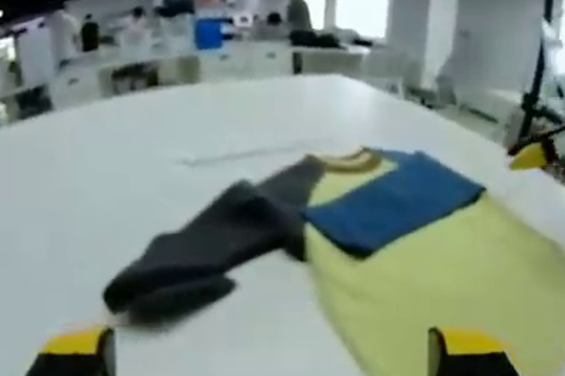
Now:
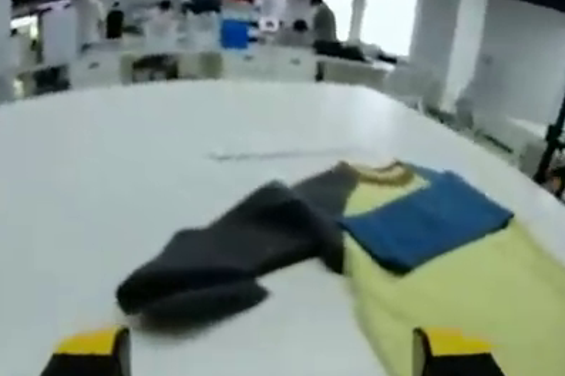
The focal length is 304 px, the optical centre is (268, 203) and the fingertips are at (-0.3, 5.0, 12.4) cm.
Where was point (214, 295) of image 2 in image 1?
[188, 290]
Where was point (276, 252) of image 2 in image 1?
[241, 247]
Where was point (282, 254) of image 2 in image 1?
[248, 247]
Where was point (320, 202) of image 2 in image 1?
[285, 196]
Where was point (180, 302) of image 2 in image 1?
[158, 299]
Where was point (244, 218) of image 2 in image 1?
[214, 218]
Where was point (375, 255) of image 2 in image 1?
[336, 241]
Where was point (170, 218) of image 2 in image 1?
[149, 224]
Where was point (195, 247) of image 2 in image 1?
[171, 248]
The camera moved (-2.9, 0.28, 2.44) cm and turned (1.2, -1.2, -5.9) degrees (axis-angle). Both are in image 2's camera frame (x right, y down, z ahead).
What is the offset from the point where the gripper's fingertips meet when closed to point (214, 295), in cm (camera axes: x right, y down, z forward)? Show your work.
Match in image 1: (188, 290)
Lens distortion: too large to triangulate
Depth ≈ 20.3 cm
Right of the camera ≈ -3.8 cm
Down from the camera ≈ 6.4 cm
From the fingertips = (right, down, depth) - fingertips = (-3.8, 6.4, 20.3) - (-0.3, 5.0, 12.4) = (-3.5, 1.4, 7.9) cm
If I closed now, would that point be between the fingertips? no
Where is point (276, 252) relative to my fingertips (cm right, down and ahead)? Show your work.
Match in image 1: (241, 247)
Lens distortion: small
Corrected for the turn = (241, 247) rotated by (-1.2, 1.2, 5.9) degrees = (243, 251)
Disparity in x = 243 - 276 = -33 px
Pixels from centre = 243 - 268 = -25 px
Depth = (focal length * move right - pixels from centre * move ahead) / disparity = (304 * (-2.9) - (-25) * 2.44) / (-33) = (-881.6 - (-61)) / (-33) = -820.6 / (-33) = 24.9 cm
Right of the camera = (x - centre x) * depth / focal length = (276 - 268) * 24.9 / 304 = 0.7 cm
Down from the camera = (y - centre y) * depth / focal length = (252 - 203) * 24.9 / 304 = 4.0 cm
From the fingertips = (right, down, depth) - fingertips = (0.7, 4.0, 24.9) - (-0.3, 5.0, 12.4) = (1.0, -1.0, 12.5) cm
If I closed now, would that point be between the fingertips? no
